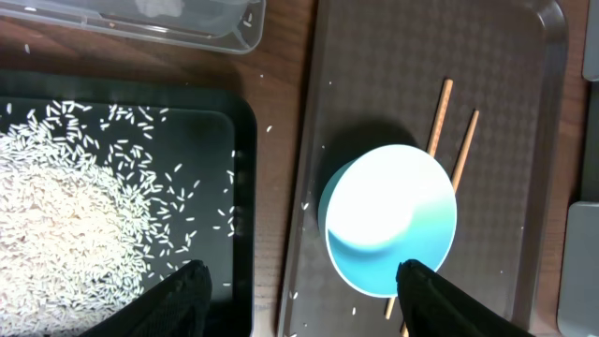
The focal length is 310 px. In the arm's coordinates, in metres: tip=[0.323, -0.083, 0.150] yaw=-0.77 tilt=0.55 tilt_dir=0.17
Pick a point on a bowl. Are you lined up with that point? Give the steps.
Bowl: pixel (387, 209)
Spot straight below the gripper: (233, 207)
Error right in the picture: about 0.139 m
Error up in the picture: about -0.006 m
Picture right, in the arm's axes = (cos(yaw), sin(yaw)) = (cos(-0.77), sin(-0.77)) = (0.718, -0.696)
Picture up, in the arm's axes = (-sin(yaw), cos(yaw)) = (0.696, 0.718)
Move = error right * picture right + error up * picture up = 0.139 * (0.718, -0.696) + (-0.006) * (0.696, 0.718) = (0.096, -0.101) m
New position = tip + move = (0.323, -0.083) + (0.096, -0.101) = (0.419, -0.184) m
Distance to move = sqrt(0.096^2 + (-0.101)^2) = 0.139 m
Lined up (within 0.02 m)? 0.139 >= 0.02, so no
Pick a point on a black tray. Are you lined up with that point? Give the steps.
Black tray: pixel (207, 129)
Spot straight below the gripper: (233, 207)
Error right in the picture: about -0.021 m
Error up in the picture: about 0.060 m
Picture right, in the arm's axes = (cos(yaw), sin(yaw)) = (cos(-0.77), sin(-0.77)) = (0.718, -0.696)
Picture up, in the arm's axes = (-sin(yaw), cos(yaw)) = (0.696, 0.718)
Move = error right * picture right + error up * picture up = -0.021 * (0.718, -0.696) + 0.060 * (0.696, 0.718) = (0.027, 0.058) m
New position = tip + move = (0.323, -0.083) + (0.027, 0.058) = (0.350, -0.025) m
Distance to move = sqrt(0.027^2 + 0.058^2) = 0.064 m
Lined up (within 0.02 m)? 0.064 >= 0.02, so no
